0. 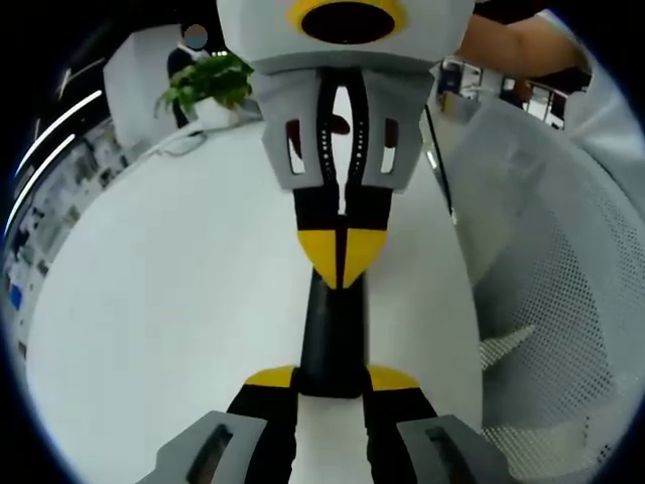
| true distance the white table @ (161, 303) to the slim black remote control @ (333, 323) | 0.17 m |
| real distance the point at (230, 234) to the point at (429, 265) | 0.20 m |
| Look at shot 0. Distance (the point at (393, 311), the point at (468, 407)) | 0.10 m |
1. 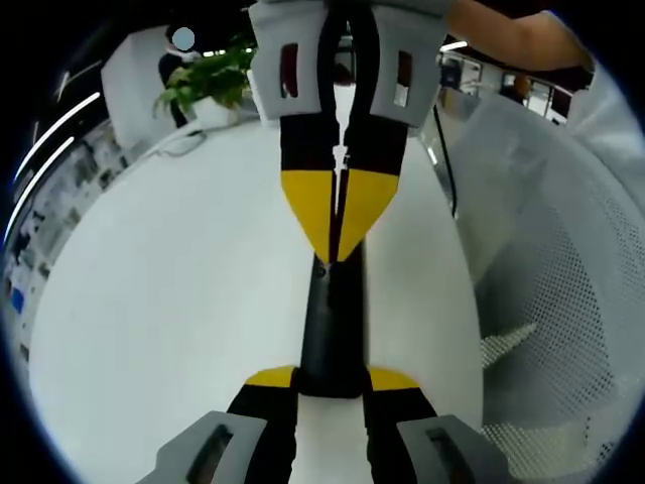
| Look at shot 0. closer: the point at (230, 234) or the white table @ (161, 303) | the white table @ (161, 303) |
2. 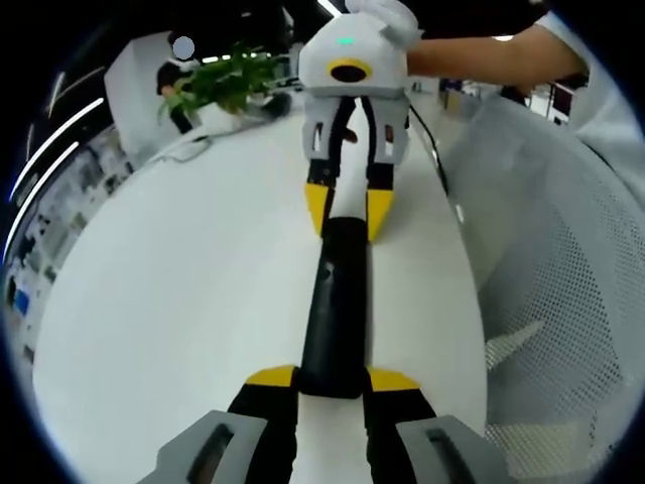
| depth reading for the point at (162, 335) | 0.15 m |
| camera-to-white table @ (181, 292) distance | 0.18 m |
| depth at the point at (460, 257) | 0.18 m |
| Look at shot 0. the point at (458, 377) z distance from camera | 0.12 m |
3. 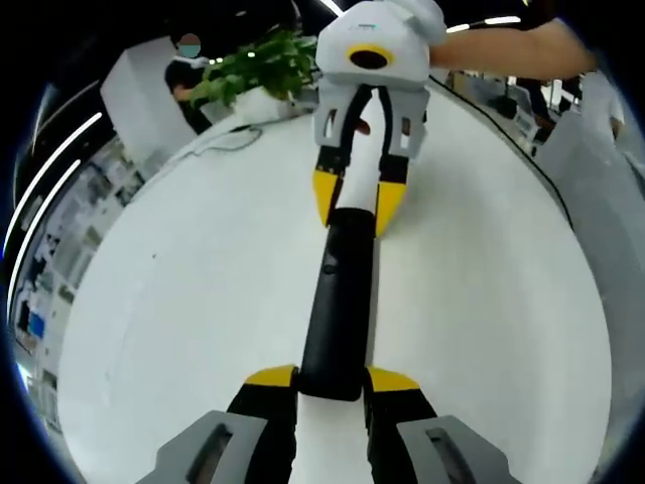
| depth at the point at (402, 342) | 0.13 m |
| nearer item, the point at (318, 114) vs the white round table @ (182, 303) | the point at (318, 114) |
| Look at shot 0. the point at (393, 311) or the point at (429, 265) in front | the point at (393, 311) |
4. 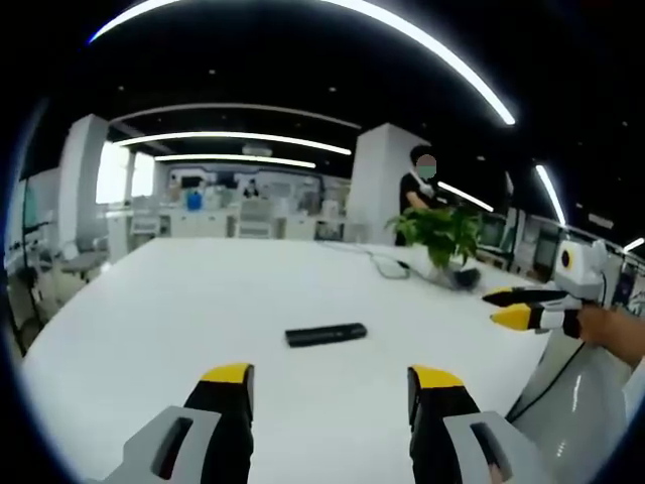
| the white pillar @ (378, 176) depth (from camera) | 3.01 m |
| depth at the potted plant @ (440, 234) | 0.69 m |
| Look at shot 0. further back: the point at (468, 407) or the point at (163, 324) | the point at (163, 324) |
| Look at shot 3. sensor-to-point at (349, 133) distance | 0.16 m |
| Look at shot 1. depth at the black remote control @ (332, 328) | 0.14 m |
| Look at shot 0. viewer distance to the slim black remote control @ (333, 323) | 0.14 m |
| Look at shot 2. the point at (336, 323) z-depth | 0.13 m |
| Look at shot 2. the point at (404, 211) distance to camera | 0.23 m |
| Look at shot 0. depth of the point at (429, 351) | 0.13 m |
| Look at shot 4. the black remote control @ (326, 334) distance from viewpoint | 0.36 m |
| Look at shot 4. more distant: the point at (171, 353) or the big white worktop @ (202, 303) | the big white worktop @ (202, 303) |
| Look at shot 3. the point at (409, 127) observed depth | 0.14 m |
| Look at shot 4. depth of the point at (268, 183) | 3.91 m |
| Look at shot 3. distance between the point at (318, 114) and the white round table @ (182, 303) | 0.23 m |
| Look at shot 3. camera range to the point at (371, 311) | 0.15 m |
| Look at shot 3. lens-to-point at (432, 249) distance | 0.17 m |
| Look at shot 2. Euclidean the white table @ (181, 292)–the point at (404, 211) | 0.26 m |
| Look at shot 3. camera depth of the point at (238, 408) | 0.06 m |
